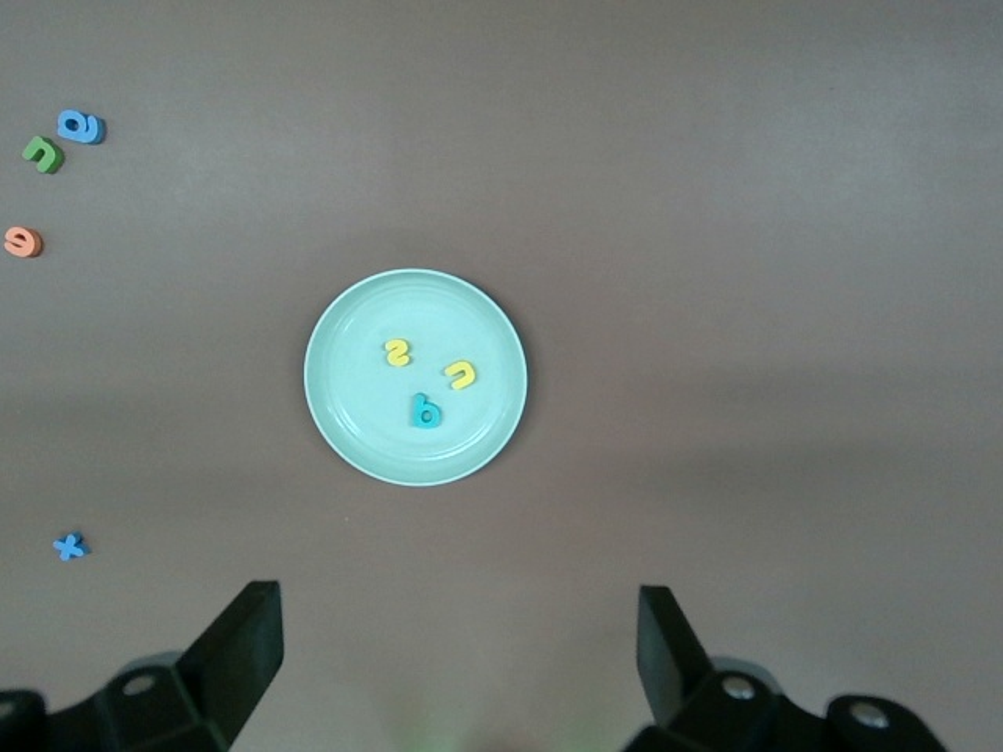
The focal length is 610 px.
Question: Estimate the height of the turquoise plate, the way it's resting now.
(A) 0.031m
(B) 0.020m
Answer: (B)

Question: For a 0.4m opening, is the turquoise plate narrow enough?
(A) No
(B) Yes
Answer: (B)

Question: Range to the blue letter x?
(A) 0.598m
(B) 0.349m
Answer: (A)

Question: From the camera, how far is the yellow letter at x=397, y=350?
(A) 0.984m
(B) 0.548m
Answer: (B)

